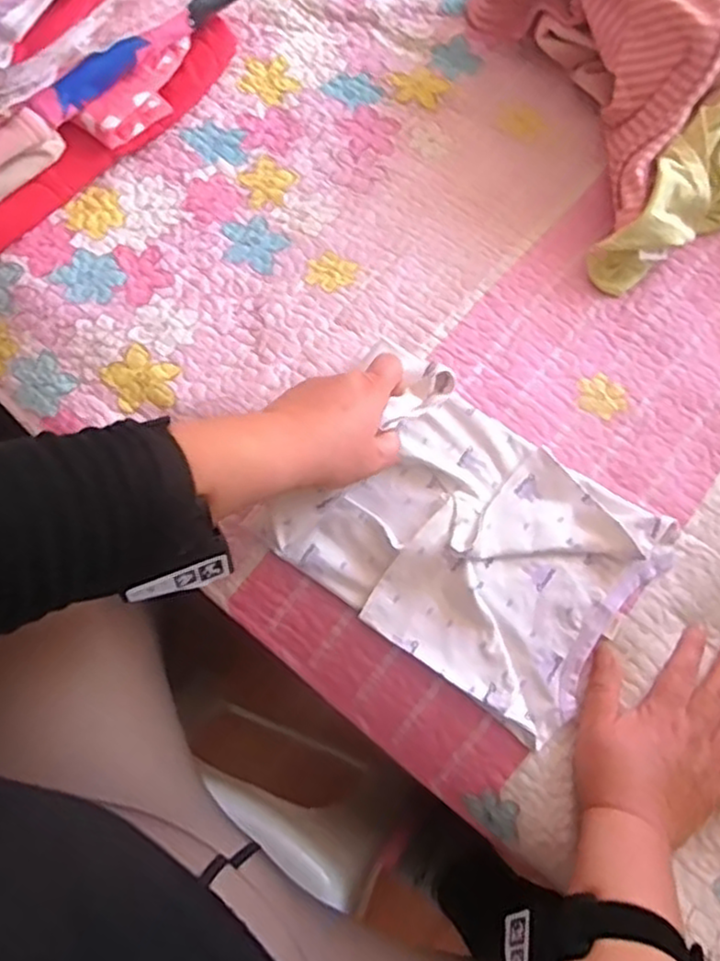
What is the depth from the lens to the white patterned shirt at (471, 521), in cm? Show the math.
Edges: (273, 510), (575, 714)
Real span across the view ≈ 26.8 cm
Span in the image = √((575 − 273)² + (714 − 510)²) = 364 px
Focal length ≈ 700 px
Distance from the camera = focal length × real span ÷ span in the image = 700 × 26.8 ÷ 364 = 51.5 cm
